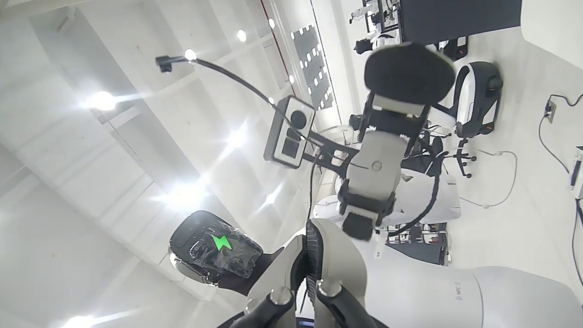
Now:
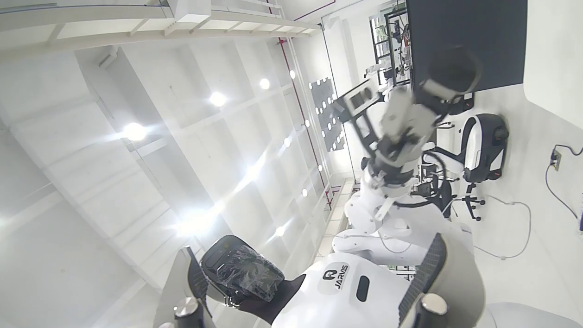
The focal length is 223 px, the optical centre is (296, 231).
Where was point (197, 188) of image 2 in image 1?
[179, 158]
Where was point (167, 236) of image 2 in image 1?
[155, 209]
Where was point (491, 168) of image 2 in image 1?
[484, 121]
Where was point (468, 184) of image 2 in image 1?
[460, 139]
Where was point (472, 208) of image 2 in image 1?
[462, 165]
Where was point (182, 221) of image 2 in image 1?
[168, 195]
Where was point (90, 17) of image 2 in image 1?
out of view
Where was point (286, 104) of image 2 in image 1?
[268, 59]
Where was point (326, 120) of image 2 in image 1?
[312, 74]
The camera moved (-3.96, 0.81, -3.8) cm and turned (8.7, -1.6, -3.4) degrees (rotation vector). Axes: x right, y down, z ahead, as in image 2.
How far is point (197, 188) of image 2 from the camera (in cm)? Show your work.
Same point in image 1: (179, 158)
Lens distortion: small
Corrected for the turn = (179, 158) rotated by (-8.7, 1.6, 3.4) degrees = (194, 189)
Shift in x = 194 - 197 = -3 px, too small to triangulate
Depth ≈ 383.7 cm
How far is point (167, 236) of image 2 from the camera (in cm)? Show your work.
Same point in image 1: (155, 209)
Lens distortion: too large to triangulate
Depth ≈ 358.3 cm
